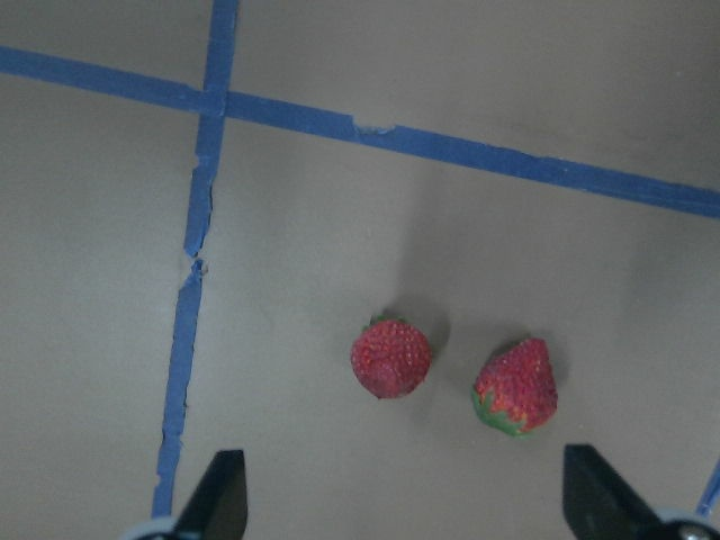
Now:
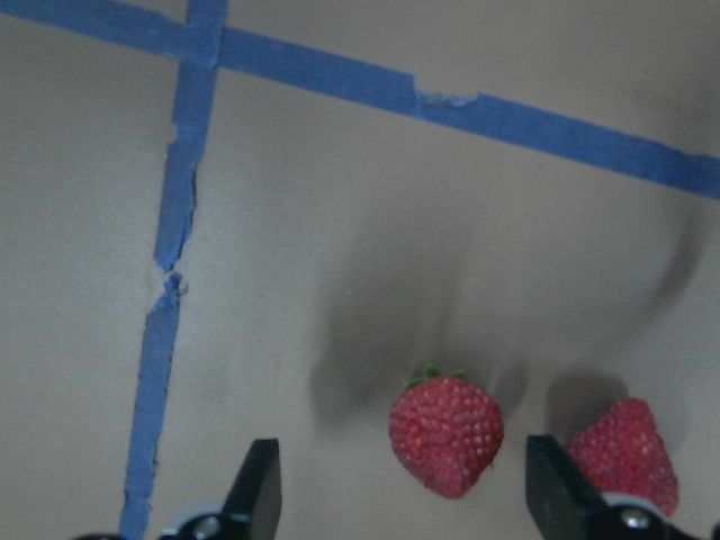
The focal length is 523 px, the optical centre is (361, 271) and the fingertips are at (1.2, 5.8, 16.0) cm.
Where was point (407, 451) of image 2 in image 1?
[362, 366]
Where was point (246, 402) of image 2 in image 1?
[252, 353]
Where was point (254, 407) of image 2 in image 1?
[257, 357]
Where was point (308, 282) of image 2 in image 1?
[292, 260]
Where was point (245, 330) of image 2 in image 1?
[249, 297]
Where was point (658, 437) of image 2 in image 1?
[549, 363]
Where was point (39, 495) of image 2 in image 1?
[98, 438]
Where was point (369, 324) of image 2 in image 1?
[335, 287]
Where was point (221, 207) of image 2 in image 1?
[229, 210]
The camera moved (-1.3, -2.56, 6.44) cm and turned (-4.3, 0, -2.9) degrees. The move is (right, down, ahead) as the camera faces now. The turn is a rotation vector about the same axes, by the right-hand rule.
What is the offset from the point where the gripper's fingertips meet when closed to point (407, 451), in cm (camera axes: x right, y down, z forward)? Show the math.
In image 1: (362, 366)
Lens distortion: small
Corrected for the turn = (362, 366) rotated by (4.3, 0, 2.9) degrees = (358, 326)
Disparity in y = 326 − 451 = -125 px
Pixels from centre = 326 − 271 = 55 px
Depth = (focal length × move down − pixels from centre × move ahead) / disparity = (523 × (-2.56) − 55 × 6.44) / (-125) = (-1338.88 − 354.2) / (-125) = -1693.08 / (-125) = 13.5 cm
Right of the camera = (x − centre x) × depth / focal length = (407 − 361) × 13.5 / 523 = 1.2 cm
Down from the camera = (y − centre y) × depth / focal length = (451 − 271) × 13.5 / 523 = 4.6 cm
From the fingertips = (right, down, depth) − fingertips = (1.2, 4.6, 13.5) − (1.2, 5.8, 16.0) = (0.0, -1.2, -2.5) cm
If I closed now, would that point be between the fingertips? maybe
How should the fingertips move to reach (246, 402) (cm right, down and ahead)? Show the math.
In image 1: (252, 353)
Lens distortion: small
Corrected for the turn = (252, 353) rotated by (4.3, 0, 2.9) degrees = (250, 308)
Disparity in y = 308 − 402 = -94 px
Pixels from centre = 308 − 271 = 37 px
Depth = (focal length × move down − pixels from centre × move ahead) / disparity = (523 × (-2.56) − 37 × 6.44) / (-94) = (-1338.88 − 238.28) / (-94) = -1577.16 / (-94) = 16.8 cm
Right of the camera = (x − centre x) × depth / focal length = (246 − 361) × 16.8 / 523 = -3.7 cm
Down from the camera = (y − centre y) × depth / focal length = (402 − 271) × 16.8 / 523 = 4.2 cm
From the fingertips = (right, down, depth) − fingertips = (-3.7, 4.2, 16.8) − (1.2, 5.8, 16.0) = (-4.9, -1.6, 0.8) cm
If I closed now, would that point be between the fingertips? maybe
